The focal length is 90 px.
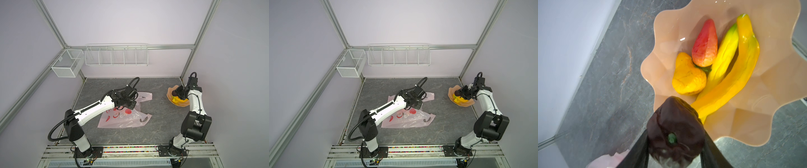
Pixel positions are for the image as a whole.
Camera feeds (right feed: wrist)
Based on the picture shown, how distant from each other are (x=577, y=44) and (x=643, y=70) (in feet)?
0.989

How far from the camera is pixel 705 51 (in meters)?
0.159

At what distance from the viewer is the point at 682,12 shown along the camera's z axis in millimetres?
169

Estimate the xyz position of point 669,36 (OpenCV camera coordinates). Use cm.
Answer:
(-1.0, -8.5, 19.3)

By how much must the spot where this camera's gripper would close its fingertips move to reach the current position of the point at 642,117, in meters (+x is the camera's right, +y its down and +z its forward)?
(-0.101, 0.061, 0.215)

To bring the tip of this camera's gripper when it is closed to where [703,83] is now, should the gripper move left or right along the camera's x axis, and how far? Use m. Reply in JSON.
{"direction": "right", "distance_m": 0.056}

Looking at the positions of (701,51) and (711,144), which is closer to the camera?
(711,144)

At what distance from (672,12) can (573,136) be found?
763 millimetres

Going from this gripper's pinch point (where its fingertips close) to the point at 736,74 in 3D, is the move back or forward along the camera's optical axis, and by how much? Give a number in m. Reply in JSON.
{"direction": "forward", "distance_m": 0.061}

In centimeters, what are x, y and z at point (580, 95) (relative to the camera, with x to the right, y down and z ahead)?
(-42.8, 6.0, 42.9)

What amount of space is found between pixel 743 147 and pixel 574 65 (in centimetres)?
59.5

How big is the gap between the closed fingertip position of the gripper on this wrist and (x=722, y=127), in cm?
13.2

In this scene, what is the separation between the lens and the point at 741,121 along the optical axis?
168 mm

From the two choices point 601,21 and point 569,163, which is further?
point 569,163

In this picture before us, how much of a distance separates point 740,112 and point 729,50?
0.357 feet

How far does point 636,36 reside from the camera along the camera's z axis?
0.273 meters

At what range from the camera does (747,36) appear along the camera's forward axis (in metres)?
0.142

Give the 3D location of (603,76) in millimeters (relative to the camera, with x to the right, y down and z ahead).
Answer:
(-261, -14, 350)

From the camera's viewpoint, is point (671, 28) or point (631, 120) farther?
point (631, 120)

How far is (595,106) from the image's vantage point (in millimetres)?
397

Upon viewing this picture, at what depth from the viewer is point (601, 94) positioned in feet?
1.217

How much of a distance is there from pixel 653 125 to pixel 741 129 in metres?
0.164

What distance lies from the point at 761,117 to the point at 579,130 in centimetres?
73.1

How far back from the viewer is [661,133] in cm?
7.5

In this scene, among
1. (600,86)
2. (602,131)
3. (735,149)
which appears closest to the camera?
(735,149)

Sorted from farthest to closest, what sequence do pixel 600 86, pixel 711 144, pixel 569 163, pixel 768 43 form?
1. pixel 569 163
2. pixel 600 86
3. pixel 768 43
4. pixel 711 144

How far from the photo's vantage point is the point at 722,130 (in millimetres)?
179
